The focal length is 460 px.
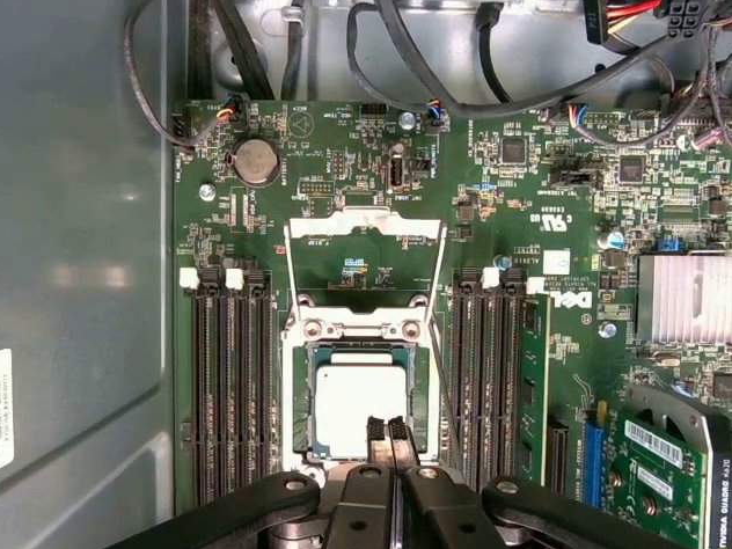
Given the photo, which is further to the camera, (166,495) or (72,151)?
(166,495)

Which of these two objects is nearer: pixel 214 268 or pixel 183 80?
pixel 214 268

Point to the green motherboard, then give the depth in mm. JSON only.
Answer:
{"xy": [539, 192], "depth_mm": 225}

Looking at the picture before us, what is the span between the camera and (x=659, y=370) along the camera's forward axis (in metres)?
0.228

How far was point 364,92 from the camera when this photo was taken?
0.236 metres

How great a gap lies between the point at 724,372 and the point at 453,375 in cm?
13.8

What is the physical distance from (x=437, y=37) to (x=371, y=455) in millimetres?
205

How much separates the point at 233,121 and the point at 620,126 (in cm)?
18.6

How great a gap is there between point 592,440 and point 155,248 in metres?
0.227

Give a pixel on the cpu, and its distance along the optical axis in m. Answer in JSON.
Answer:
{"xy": [356, 408], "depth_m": 0.216}

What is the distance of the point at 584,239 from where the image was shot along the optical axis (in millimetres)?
226

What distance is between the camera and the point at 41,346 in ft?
0.430

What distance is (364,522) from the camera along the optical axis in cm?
9.0

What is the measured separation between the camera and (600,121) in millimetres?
225

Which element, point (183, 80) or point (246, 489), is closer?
point (246, 489)

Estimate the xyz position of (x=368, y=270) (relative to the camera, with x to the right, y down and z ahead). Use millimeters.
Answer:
(1, -2, 224)

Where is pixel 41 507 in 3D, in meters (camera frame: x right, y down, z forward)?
(-0.095, 0.068, 0.131)

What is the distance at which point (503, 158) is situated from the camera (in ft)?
0.735

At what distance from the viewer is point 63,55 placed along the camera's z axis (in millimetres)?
141
